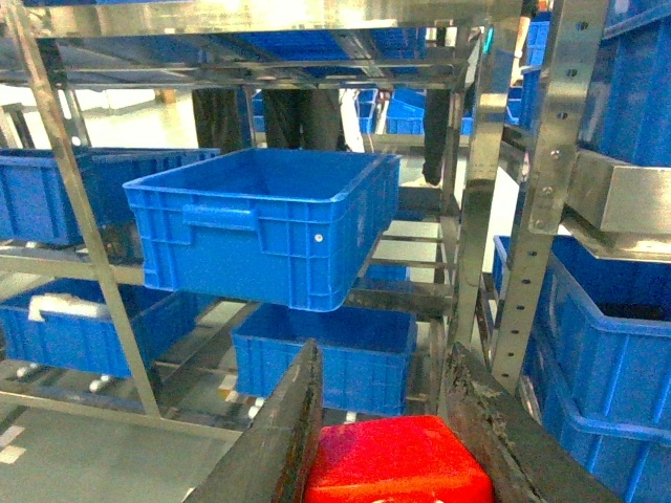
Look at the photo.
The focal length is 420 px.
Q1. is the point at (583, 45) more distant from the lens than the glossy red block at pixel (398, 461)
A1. yes

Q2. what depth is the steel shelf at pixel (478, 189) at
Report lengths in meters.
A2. 0.583 m

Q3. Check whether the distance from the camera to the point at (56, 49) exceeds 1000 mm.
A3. no

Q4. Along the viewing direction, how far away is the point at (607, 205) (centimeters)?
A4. 45.9 cm

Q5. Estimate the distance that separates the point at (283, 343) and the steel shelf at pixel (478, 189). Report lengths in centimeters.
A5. 58.6 cm

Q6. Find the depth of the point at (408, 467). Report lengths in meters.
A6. 0.074 m

